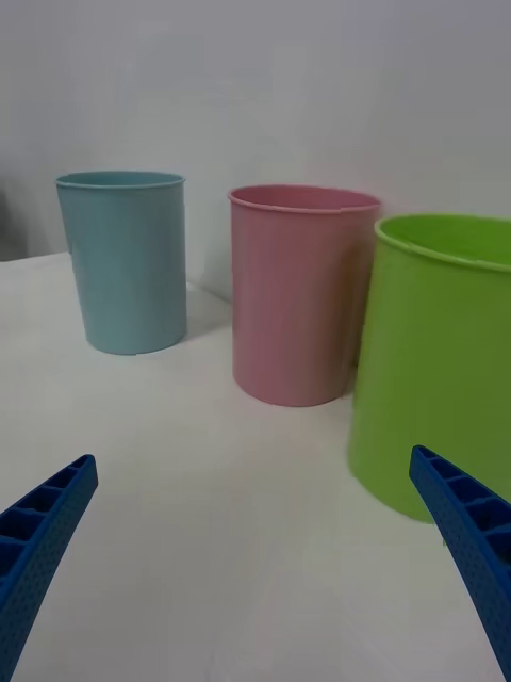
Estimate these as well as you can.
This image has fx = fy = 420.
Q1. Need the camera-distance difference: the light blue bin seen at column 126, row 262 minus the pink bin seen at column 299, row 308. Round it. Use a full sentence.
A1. The extra depth of the light blue bin seen at column 126, row 262 over the pink bin seen at column 299, row 308 is 9 centimetres.

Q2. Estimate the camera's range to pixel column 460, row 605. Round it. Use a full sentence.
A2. Looking through the camera, pixel column 460, row 605 is about 28 centimetres away.

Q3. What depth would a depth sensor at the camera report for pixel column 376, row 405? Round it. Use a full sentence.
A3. The camera sees pixel column 376, row 405 at a depth of 34 centimetres.

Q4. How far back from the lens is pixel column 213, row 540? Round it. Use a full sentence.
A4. The estimated depth of pixel column 213, row 540 from the camera is 32 centimetres.

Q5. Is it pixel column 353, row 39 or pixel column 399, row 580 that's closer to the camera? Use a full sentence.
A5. Comparing pixel column 353, row 39 and pixel column 399, row 580, the smaller distance from the camera belongs to pixel column 399, row 580.

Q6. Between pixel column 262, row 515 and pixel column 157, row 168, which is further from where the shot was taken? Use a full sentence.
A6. Of the two, pixel column 157, row 168 and pixel column 262, row 515, the farther is pixel column 157, row 168.

